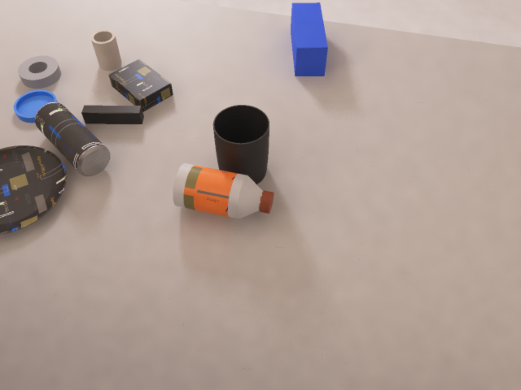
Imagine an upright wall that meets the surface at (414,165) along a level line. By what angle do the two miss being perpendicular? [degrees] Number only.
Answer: 0
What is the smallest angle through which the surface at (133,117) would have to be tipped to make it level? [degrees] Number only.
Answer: 89
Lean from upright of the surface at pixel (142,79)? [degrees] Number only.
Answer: 90
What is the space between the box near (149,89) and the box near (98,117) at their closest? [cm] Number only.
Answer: 1.1
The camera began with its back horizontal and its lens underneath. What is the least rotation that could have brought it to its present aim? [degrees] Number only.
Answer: 38
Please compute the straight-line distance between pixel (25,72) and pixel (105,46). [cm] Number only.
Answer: 14.6
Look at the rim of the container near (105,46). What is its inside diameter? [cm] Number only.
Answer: 3.2
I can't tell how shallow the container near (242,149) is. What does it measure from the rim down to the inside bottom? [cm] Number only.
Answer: 9.0
